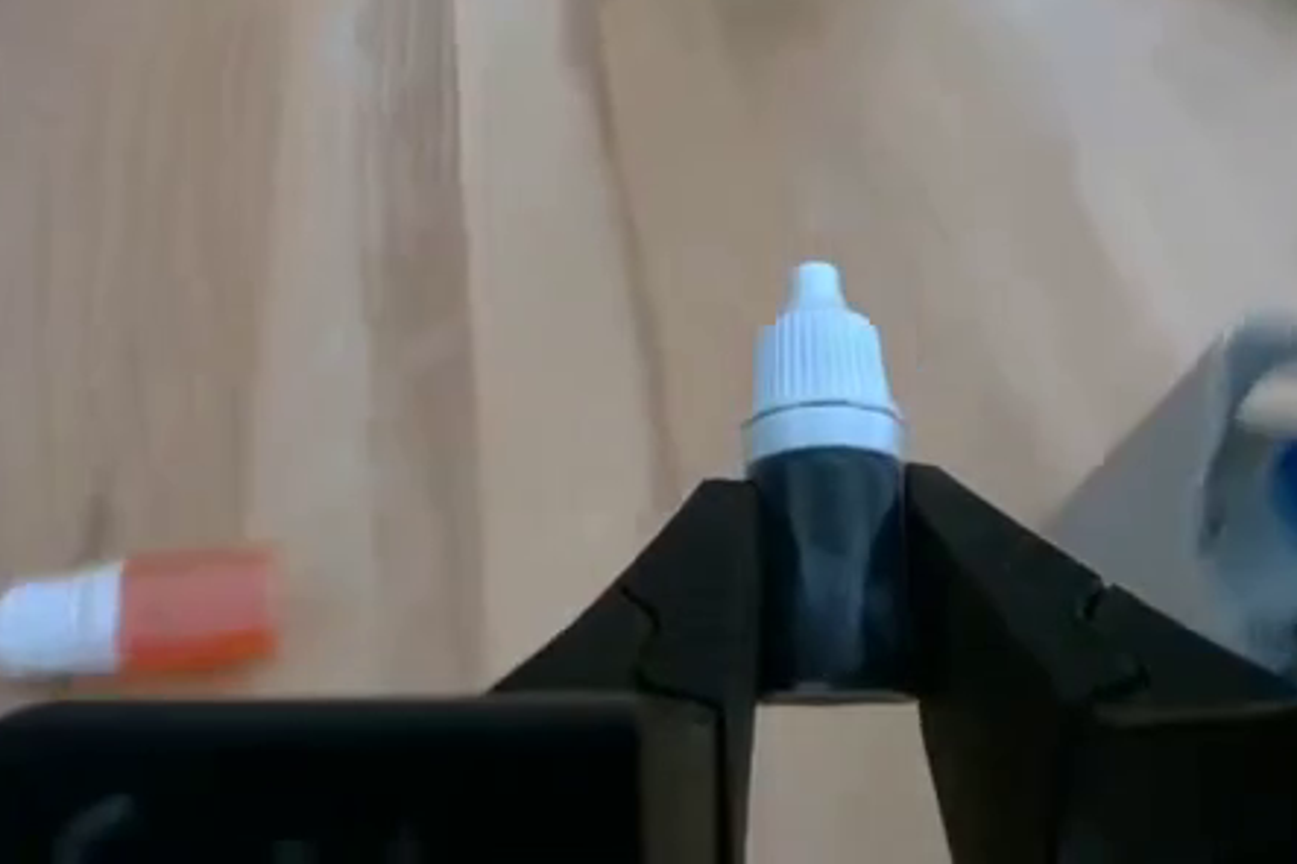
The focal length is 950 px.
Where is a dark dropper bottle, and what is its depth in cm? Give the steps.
Location: (821, 443)
Edge pixels: (752, 484), (901, 477)
Apparent span = √((901 − 752)² + (484 − 477)²) = 149 px
Real span ≈ 1.5 cm
Depth = focal length × real span / apparent span = 950 × 1.5 / 149 = 9.6 cm
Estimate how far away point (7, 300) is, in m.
0.193
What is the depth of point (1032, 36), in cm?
42.1
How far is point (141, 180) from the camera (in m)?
0.220
